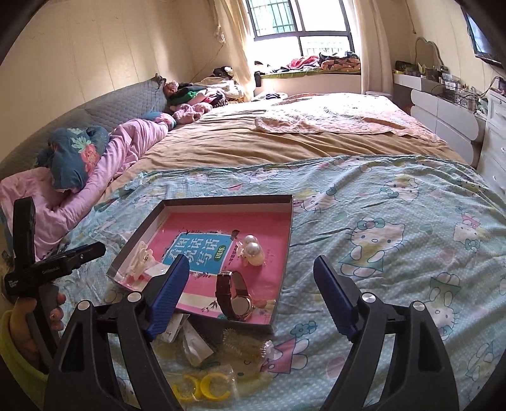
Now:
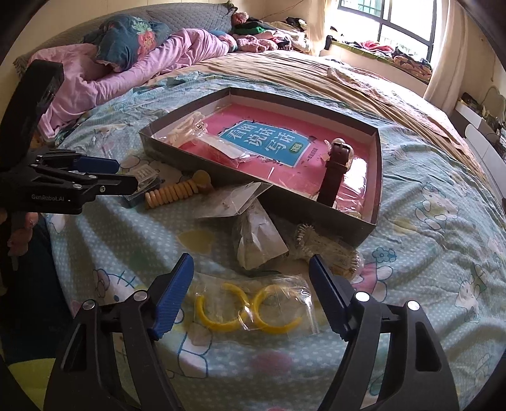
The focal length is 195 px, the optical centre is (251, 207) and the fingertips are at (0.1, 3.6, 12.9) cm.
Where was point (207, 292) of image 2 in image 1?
[177, 382]
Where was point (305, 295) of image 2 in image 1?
[231, 377]
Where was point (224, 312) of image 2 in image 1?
[189, 391]
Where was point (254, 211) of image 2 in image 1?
[187, 331]
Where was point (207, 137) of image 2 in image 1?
[153, 265]
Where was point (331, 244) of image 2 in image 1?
[247, 339]
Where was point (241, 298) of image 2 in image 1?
[195, 383]
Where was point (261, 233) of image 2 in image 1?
[194, 345]
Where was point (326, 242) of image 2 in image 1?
[243, 338]
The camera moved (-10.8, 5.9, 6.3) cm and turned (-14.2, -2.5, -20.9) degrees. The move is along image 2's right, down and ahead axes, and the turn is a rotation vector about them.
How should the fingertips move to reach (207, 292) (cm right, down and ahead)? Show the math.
In image 1: (177, 382)
Lens distortion: too large to triangulate
Estimated depth ≈ 12.6 cm
Right of the camera ≈ -3.1 cm
Down from the camera ≈ 6.0 cm
From the fingertips = (right, down, depth) - fingertips = (-3.1, 6.0, 12.6) - (0.1, 3.6, 12.9) = (-3.2, 2.4, -0.3) cm
Is that point where the fingertips would close? no
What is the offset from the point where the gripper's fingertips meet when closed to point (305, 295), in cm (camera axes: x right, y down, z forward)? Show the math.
In image 1: (231, 377)
Lens distortion: too large to triangulate
Estimated depth ≈ 12.5 cm
Right of the camera ≈ 3.9 cm
Down from the camera ≈ 6.2 cm
From the fingertips = (right, down, depth) - fingertips = (3.9, 6.2, 12.5) - (0.1, 3.6, 12.9) = (3.8, 2.6, -0.4) cm
Is that point where the fingertips would close? no
